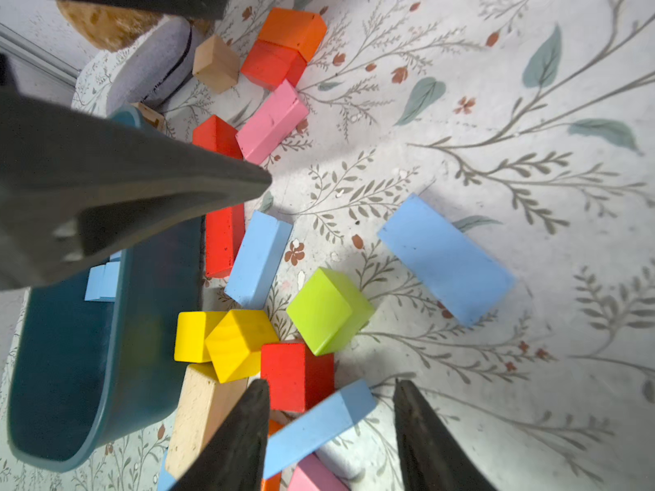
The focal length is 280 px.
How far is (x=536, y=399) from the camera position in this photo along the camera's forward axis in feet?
0.373

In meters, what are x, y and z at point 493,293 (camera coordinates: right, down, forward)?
(0.071, 0.019, 0.116)

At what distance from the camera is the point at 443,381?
133 millimetres

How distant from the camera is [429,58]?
6.61 inches

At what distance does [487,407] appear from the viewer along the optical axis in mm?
122

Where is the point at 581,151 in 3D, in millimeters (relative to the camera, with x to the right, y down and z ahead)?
(115, -40, 121)

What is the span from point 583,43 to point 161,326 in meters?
0.285

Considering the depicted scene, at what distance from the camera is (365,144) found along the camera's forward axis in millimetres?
180

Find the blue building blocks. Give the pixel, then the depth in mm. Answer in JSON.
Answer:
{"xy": [446, 259], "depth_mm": 128}

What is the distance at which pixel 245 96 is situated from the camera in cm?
25.8

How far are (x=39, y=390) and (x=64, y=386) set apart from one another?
0.015 m

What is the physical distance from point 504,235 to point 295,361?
11.9cm

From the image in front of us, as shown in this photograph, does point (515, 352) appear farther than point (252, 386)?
Yes

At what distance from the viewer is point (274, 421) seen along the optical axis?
6.94 inches

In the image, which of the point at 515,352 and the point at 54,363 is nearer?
the point at 515,352

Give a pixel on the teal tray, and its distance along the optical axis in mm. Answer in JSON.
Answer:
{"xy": [61, 374], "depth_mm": 253}

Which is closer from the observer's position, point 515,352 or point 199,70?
point 515,352

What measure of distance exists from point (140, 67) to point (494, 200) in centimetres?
37.4

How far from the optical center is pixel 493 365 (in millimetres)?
124
